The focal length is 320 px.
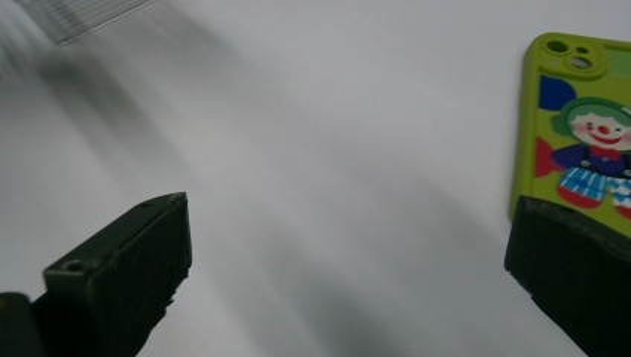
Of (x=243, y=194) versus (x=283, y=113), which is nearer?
(x=243, y=194)

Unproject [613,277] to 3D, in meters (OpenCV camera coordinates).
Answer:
(0.059, 0.020, 0.063)

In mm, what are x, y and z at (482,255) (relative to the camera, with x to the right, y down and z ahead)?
(77, 35, 148)

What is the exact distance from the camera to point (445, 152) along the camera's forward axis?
0.180m

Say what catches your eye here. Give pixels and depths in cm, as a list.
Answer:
- green phone (588,127): 17.4 cm

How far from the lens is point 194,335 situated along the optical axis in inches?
5.59

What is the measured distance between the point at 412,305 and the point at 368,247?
0.104ft

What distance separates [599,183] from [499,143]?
0.157ft

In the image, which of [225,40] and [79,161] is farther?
[225,40]

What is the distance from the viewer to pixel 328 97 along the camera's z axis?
211 millimetres

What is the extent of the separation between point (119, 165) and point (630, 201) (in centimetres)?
27.2

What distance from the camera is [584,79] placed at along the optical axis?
192 millimetres

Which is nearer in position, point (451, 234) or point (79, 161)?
point (451, 234)

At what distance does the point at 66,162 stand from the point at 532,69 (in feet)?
0.968

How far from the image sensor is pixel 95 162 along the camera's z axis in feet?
0.655

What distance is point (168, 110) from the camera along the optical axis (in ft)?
0.716

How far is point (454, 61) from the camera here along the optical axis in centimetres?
21.8

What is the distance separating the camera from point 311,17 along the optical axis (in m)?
0.261
